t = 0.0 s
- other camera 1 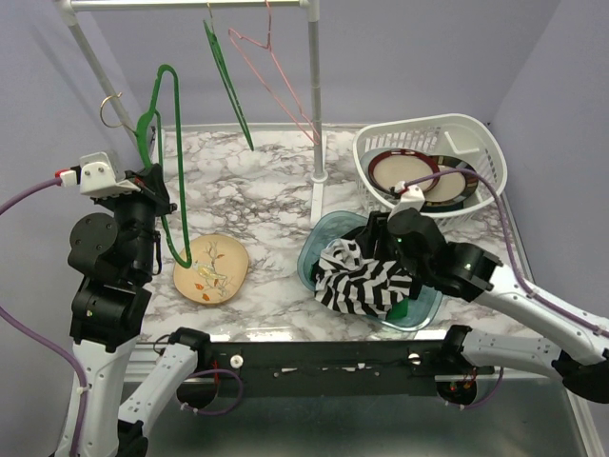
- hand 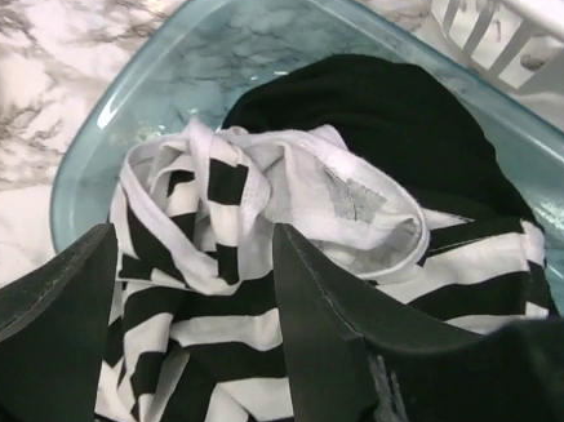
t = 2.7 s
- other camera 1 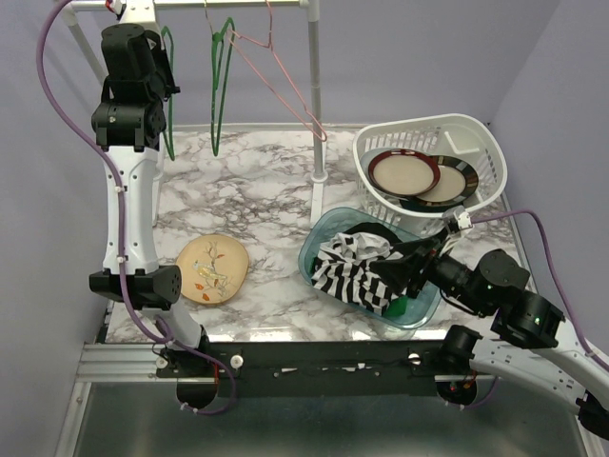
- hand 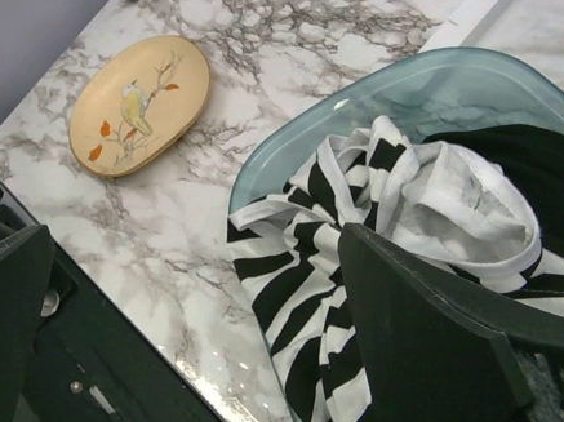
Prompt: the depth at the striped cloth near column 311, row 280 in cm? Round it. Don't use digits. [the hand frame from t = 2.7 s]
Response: thirty-four centimetres

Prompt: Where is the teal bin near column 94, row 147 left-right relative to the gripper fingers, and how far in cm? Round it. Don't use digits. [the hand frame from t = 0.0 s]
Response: seven centimetres left

